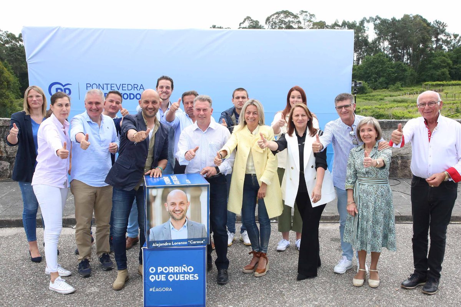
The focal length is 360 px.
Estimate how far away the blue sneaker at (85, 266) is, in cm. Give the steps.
Edges: (85, 258), (85, 277)
Real size across the view: about 19.3 cm
Size in the image = 277 - 258 = 19 px
Depth = focal length * real size / size in the image = 360 * 19.3 / 19 = 365.7 cm
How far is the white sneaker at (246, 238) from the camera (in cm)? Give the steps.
Edges: (244, 230), (249, 245)
Real size across the view: about 20.2 cm
Size in the image = sqrt((249 - 244)^2 + (245 - 230)^2) = 16 px
Depth = focal length * real size / size in the image = 360 * 20.2 / 16 = 454.5 cm
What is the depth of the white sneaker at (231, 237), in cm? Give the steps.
Edges: (229, 231), (229, 246)
Real size across the view: about 19.2 cm
Size in the image = 246 - 231 = 15 px
Depth = focal length * real size / size in the image = 360 * 19.2 / 15 = 460.8 cm
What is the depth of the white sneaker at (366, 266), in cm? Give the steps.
Edges: (366, 259), (366, 272)
Real size across the view: about 13.6 cm
Size in the image = 272 - 259 = 13 px
Depth = focal length * real size / size in the image = 360 * 13.6 / 13 = 376.6 cm
